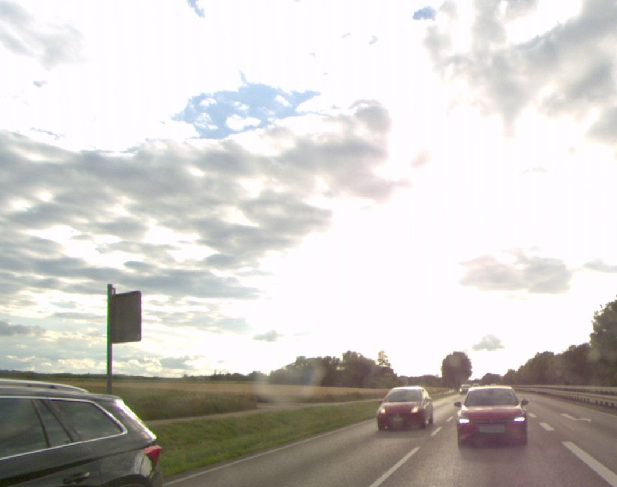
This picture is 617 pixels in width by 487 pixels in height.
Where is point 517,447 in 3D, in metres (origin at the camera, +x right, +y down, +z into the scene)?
(4.82, 4.68, 11.35)

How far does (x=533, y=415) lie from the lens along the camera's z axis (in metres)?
21.4

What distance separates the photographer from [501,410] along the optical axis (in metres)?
11.7

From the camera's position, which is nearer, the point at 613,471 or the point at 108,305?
the point at 613,471

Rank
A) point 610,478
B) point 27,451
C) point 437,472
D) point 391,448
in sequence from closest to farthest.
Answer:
point 27,451, point 610,478, point 437,472, point 391,448

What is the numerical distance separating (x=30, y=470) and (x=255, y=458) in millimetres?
9847

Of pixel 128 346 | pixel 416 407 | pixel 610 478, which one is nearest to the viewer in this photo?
pixel 610 478

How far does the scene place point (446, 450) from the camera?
11928 millimetres

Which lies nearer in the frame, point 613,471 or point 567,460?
point 613,471

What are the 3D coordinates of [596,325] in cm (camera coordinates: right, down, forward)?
(3666, 917, 6208)

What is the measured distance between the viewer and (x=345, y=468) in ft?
33.9

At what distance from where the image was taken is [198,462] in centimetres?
1204

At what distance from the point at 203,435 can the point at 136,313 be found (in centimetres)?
859

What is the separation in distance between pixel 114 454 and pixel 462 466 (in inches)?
270

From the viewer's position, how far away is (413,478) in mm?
8606

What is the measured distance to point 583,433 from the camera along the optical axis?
44.2ft

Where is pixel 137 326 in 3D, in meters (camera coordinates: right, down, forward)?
(-3.13, 1.71, 11.92)

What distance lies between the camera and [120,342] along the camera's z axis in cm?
1226

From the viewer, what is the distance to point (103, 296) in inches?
488

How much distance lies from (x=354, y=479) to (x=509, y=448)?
178 inches

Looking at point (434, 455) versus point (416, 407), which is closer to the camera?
point (434, 455)

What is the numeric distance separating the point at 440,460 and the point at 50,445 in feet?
26.8

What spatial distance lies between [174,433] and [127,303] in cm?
783
